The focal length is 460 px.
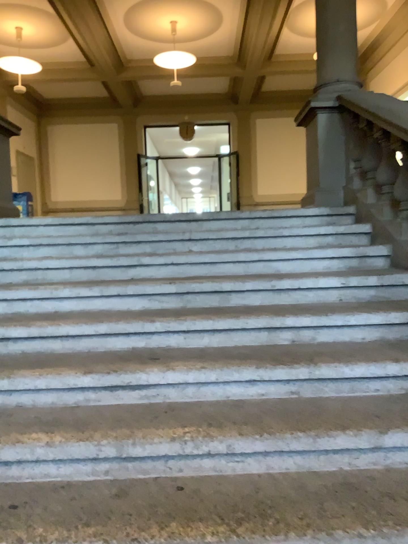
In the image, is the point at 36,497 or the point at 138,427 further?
the point at 138,427

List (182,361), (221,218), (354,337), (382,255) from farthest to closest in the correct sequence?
(221,218)
(382,255)
(354,337)
(182,361)

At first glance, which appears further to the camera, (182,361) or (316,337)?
(316,337)

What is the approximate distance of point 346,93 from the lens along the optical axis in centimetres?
336

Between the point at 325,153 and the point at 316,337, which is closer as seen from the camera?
the point at 316,337

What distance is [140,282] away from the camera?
2676 millimetres

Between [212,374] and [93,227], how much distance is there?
79.2 inches

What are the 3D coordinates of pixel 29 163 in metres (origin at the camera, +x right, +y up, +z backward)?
(-1.86, 1.10, -4.88)

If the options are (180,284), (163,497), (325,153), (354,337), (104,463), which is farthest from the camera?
(325,153)

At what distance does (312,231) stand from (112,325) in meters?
1.59

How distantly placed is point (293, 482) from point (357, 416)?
0.37 meters

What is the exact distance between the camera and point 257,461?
63.9 inches

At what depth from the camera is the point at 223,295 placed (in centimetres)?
255

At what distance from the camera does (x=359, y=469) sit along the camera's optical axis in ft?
5.25

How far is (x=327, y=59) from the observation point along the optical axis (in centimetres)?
398

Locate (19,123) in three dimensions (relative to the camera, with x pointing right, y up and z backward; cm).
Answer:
(-184, 143, -455)

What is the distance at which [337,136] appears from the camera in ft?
12.7

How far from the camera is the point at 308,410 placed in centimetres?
177

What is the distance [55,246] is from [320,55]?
9.29 ft

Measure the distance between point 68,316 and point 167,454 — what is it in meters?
1.06

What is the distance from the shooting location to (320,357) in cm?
199

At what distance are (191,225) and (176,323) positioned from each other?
1.31 m

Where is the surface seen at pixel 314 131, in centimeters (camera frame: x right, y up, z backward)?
(98, 119, -403)
